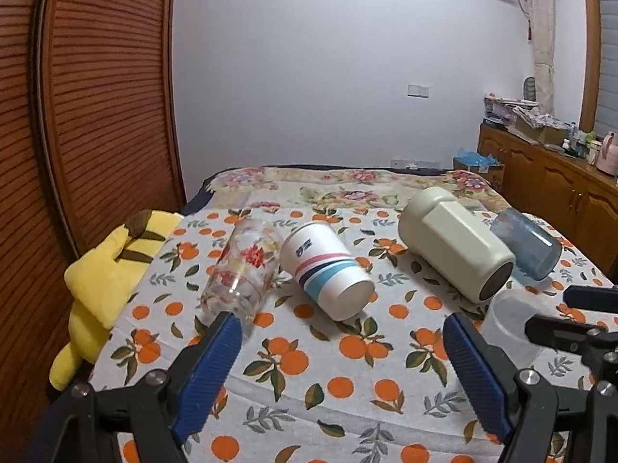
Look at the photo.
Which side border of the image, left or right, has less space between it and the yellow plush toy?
Left.
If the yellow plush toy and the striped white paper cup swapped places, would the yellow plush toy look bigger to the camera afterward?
Yes.
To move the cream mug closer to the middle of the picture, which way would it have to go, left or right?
Left.
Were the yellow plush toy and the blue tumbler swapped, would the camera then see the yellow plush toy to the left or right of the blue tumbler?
Right.
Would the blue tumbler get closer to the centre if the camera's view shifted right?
Yes.
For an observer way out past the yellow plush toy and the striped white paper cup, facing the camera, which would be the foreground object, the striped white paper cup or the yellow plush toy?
The yellow plush toy.
